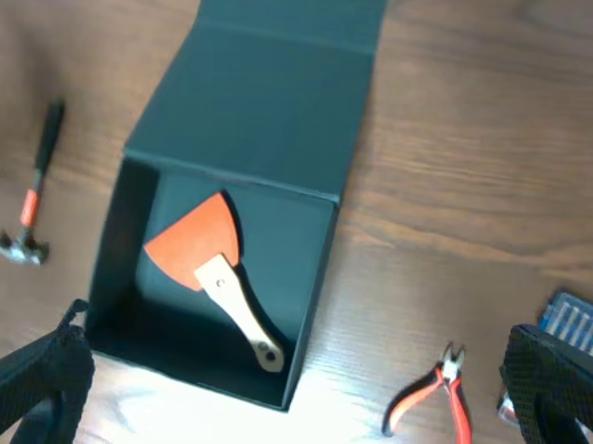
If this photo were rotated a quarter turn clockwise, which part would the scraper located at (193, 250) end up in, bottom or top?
top

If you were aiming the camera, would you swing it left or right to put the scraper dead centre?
left

